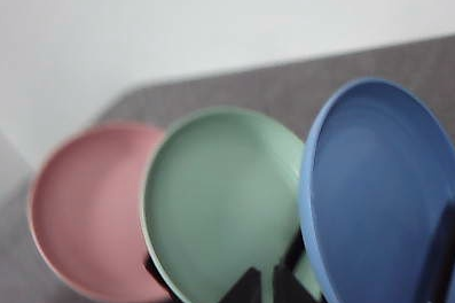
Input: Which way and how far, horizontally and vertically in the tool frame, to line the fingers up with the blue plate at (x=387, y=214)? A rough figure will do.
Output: It's 9 cm right and 10 cm down.
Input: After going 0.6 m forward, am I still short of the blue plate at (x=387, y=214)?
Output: nope
